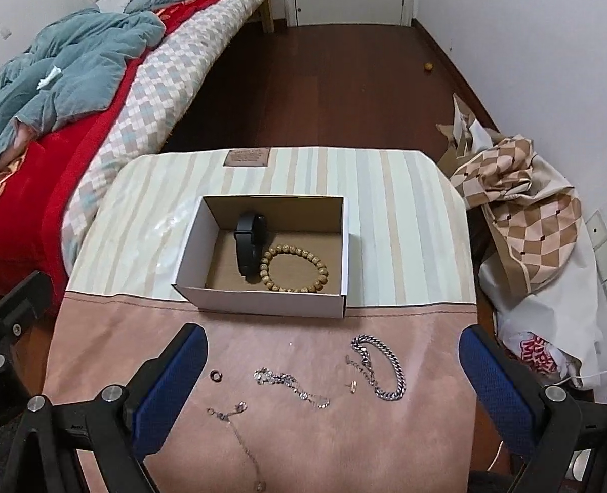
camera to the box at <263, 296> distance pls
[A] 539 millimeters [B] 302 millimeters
[B]
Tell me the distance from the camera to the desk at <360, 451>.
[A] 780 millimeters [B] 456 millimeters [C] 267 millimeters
[C]
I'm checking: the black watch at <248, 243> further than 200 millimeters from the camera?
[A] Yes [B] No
[A]
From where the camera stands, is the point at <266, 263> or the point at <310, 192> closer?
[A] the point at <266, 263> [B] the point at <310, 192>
[A]
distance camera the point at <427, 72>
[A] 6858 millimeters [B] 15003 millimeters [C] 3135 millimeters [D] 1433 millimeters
[D]
